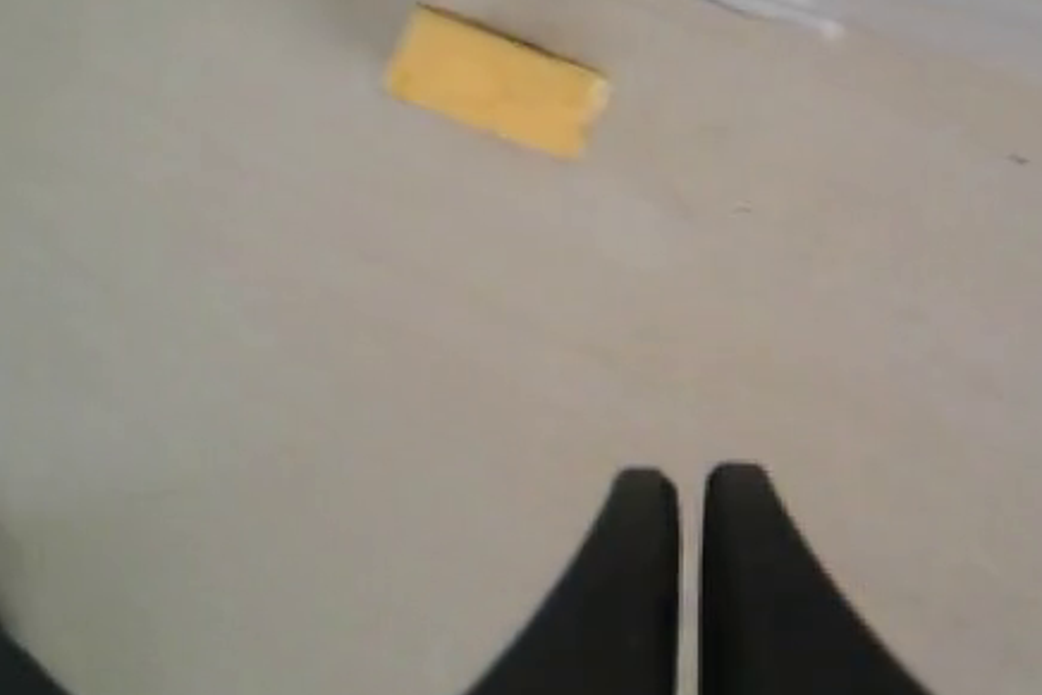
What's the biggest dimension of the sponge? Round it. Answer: 3 in.
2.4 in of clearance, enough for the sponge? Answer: Yep.
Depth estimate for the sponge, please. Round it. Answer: 16 in.
